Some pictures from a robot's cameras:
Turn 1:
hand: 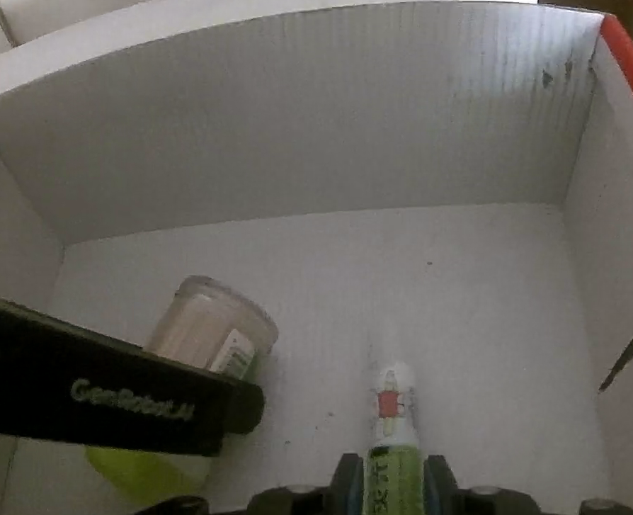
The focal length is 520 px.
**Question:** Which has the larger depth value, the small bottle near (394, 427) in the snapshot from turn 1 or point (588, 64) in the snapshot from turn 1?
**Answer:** point (588, 64) in the snapshot from turn 1

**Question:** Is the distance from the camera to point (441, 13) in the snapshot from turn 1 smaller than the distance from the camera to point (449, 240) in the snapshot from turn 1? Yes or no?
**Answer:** yes

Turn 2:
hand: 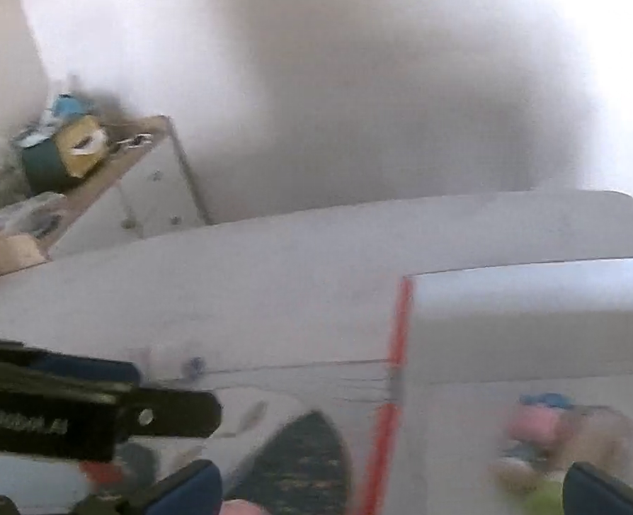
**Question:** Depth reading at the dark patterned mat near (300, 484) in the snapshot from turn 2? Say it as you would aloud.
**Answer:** thirty-five centimetres

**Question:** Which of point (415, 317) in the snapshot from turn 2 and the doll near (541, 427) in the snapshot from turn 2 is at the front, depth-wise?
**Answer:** the doll near (541, 427) in the snapshot from turn 2

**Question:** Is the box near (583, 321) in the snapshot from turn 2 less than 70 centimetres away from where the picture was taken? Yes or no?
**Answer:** yes

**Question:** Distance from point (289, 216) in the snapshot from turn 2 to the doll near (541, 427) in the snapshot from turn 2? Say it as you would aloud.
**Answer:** forty-seven centimetres

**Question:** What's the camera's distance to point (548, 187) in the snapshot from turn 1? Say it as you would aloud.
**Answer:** twenty-two centimetres

